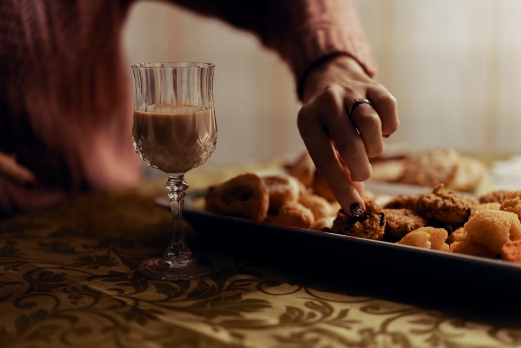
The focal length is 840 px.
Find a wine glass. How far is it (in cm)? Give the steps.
Position in the image: (175, 148)
Endpoints: (172, 63), (178, 279)
Size in pixels = √((178 − 172)² + (279 − 63)²) = 216 px
Actual size ≈ 15.5 cm
Distance = focal length × actual size ÷ size in pixels = 840 × 15.5 ÷ 216 = 60.3 cm
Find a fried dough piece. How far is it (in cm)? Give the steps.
Position in the image: (239, 198)
Endpoints: (205, 199), (269, 196)
Size in pixels = √((269 − 205)² + (199 − 196)²) = 64 px
Actual size ≈ 4.9 cm
Distance = focal length × actual size ÷ size in pixels = 840 × 4.9 ÷ 64 = 64.3 cm
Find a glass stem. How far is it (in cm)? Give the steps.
Position in the image: (176, 208)
Endpoints: (175, 173), (178, 263)
Size in pixels = √((178 − 175)² + (263 − 173)²) = 90 px
Actual size ≈ 6.6 cm
Distance = focal length × actual size ÷ size in pixels = 840 × 6.6 ÷ 90 = 61.6 cm
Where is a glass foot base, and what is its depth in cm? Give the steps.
Position in the image: (177, 269)
Endpoints: (138, 269), (216, 267)
Size in pixels = √((216 − 138)² + (269 − 267)²) = 78 px
Actual size ≈ 5.6 cm
Distance = focal length × actual size ÷ size in pixels = 840 × 5.6 ÷ 78 = 60.3 cm
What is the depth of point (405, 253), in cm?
55.2
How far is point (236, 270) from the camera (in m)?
0.604
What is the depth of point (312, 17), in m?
0.806
